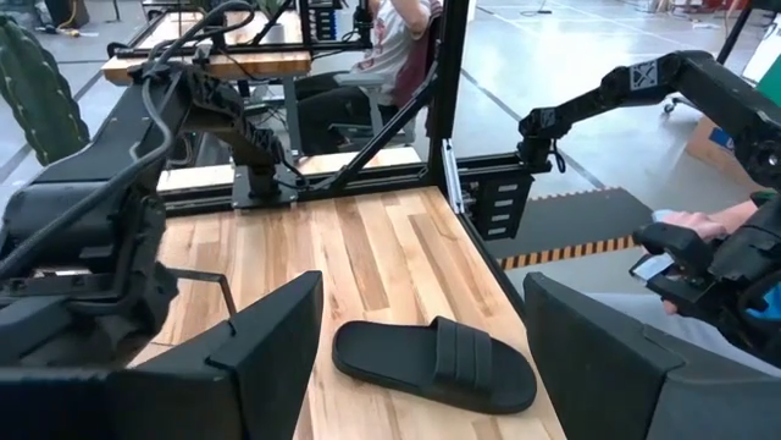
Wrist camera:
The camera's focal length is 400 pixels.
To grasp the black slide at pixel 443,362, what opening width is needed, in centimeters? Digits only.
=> 9.9
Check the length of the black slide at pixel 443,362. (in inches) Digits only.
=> 10.3
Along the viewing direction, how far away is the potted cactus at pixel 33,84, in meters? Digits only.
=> 0.494
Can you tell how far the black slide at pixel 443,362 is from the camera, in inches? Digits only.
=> 18.5
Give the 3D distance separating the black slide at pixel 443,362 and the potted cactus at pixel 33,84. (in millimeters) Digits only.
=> 615
